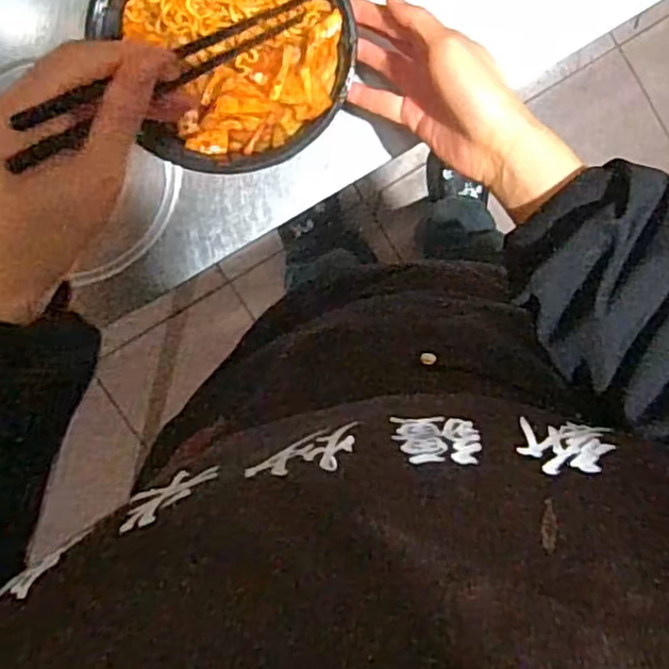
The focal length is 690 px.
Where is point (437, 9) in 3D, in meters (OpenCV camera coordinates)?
(0.086, -0.276, 0.539)

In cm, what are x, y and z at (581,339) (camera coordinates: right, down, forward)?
(13.4, 0.1, 36.9)

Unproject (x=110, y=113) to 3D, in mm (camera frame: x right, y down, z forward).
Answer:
(-104, -107, 335)

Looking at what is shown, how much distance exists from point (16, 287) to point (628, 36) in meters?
1.338

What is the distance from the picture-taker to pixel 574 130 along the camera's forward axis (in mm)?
1338

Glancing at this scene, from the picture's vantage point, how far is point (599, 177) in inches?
14.30

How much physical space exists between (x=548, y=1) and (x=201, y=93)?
301 mm

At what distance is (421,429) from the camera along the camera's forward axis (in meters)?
0.257

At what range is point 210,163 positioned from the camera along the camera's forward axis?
0.476 m

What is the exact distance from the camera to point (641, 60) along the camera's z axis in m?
1.312

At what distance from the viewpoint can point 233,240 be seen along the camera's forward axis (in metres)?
0.583

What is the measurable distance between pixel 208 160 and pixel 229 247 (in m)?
0.116

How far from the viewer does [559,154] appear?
14.91 inches

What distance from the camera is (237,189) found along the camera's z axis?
0.574 metres

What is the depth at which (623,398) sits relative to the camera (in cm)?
35.8
